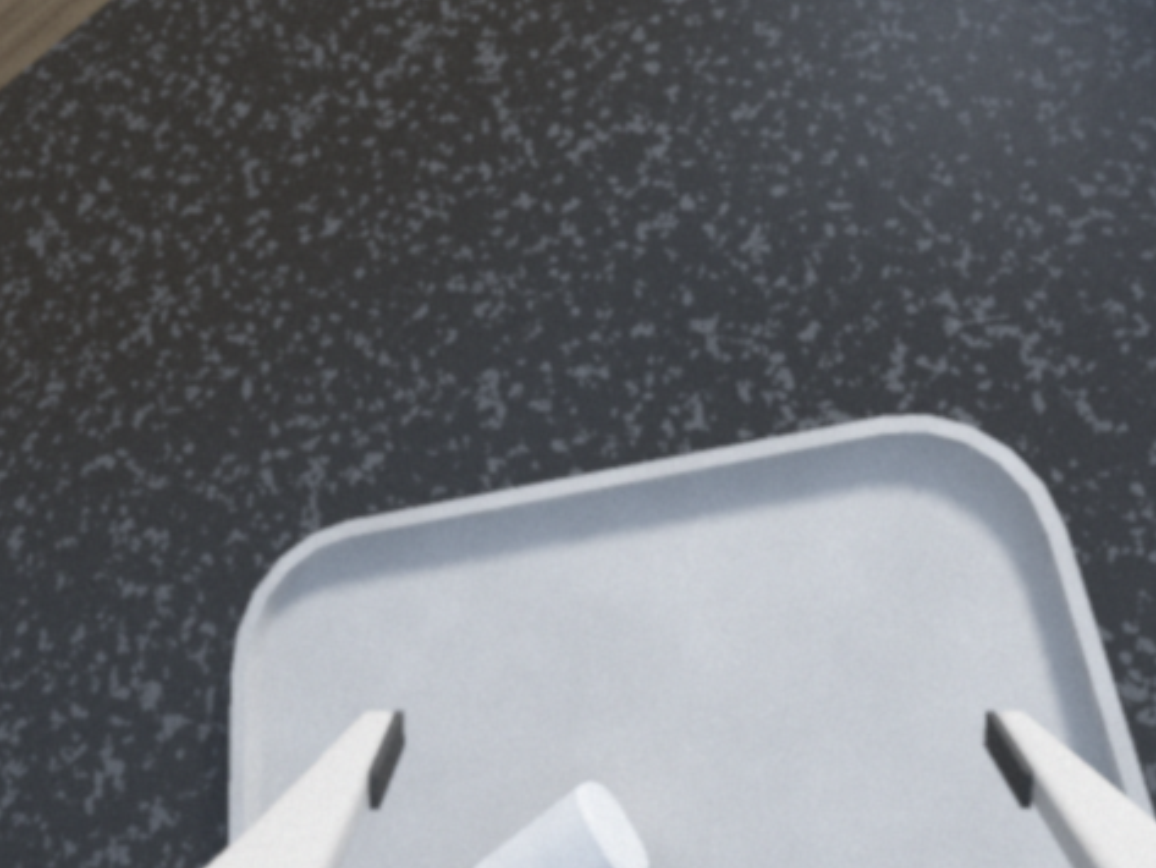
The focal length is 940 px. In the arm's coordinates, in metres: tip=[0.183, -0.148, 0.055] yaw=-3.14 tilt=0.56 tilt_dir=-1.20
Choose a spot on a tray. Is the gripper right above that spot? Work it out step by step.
Tray: at (700, 676)
Spot straight below the gripper: (757, 704)
Error right in the image ~ -0.016 m
Error up in the image ~ 0.007 m
Image right, in the arm's axes = (cos(yaw), sin(yaw)) = (cos(-3.14), sin(-3.14)) = (-1.000, -0.002)
Image up, in the arm's axes = (-sin(yaw), cos(yaw)) = (0.002, -1.000)
Move = error right * image right + error up * image up = -0.016 * (-1.000, -0.002) + 0.007 * (0.002, -1.000) = (0.016, -0.007) m
Target = tip + move = (0.183, -0.148) + (0.016, -0.007) = (0.199, -0.155) m
Length of the move = sqrt(0.016**2 + (-0.007)**2) = 0.017 m
Lined up (within 0.02 m)? 0.017 < 0.02, so yes
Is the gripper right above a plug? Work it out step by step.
Plug: at (563, 861)
Spot straight below the gripper: (757, 704)
Error right in the image ~ -0.045 m
Error up in the image ~ -0.035 m
Image right, in the arm's axes = (cos(yaw), sin(yaw)) = (cos(-3.14), sin(-3.14)) = (-1.000, -0.002)
Image up, in the arm's axes = (-sin(yaw), cos(yaw)) = (0.002, -1.000)
Move = error right * image right + error up * image up = -0.045 * (-1.000, -0.002) + (-0.035) * (0.002, -1.000) = (0.045, 0.035) m
Target = tip + move = (0.183, -0.148) + (0.045, 0.035) = (0.228, -0.113) m
Length of the move = sqrt(0.045**2 + 0.035**2) = 0.057 m
Lined up (within 0.02 m)? 0.057 >= 0.02, so no
